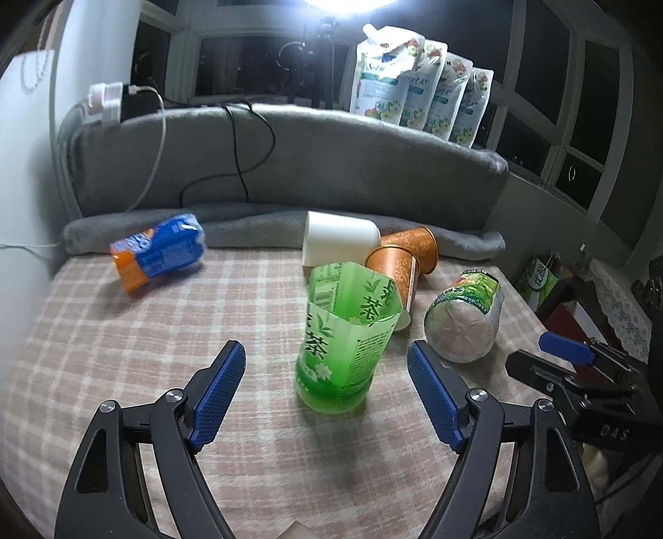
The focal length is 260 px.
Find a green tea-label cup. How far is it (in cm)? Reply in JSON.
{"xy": [353, 311], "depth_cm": 18.3}
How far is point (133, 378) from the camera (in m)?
0.176
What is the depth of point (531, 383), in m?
0.106
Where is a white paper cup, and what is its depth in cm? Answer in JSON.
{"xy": [332, 238], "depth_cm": 31.0}
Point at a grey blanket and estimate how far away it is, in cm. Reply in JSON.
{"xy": [228, 223], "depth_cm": 33.8}
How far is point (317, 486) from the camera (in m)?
0.145
